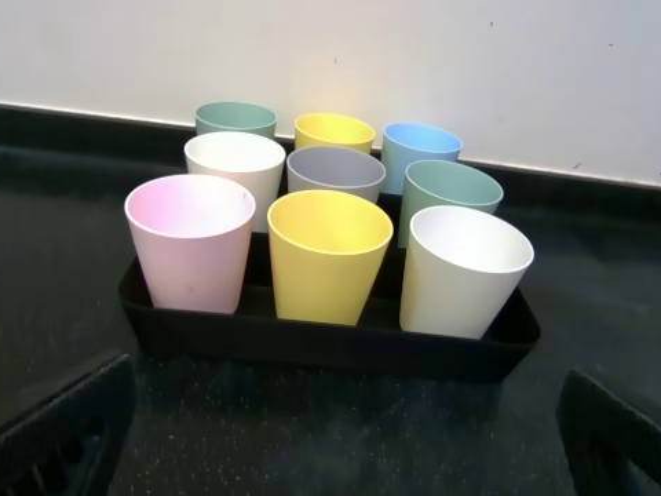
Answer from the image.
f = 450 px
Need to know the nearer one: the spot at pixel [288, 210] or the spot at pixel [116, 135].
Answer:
Should be the spot at pixel [288, 210].
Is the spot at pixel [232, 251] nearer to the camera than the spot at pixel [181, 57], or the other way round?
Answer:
The spot at pixel [232, 251], by the look of it.
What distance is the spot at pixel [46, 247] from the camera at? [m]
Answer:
The camera is 0.359 meters from the spot at pixel [46, 247].
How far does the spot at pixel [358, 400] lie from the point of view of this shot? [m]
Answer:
Roughly 0.272 meters from the viewpoint.
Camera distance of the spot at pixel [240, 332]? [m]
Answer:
The camera is 0.268 meters from the spot at pixel [240, 332].
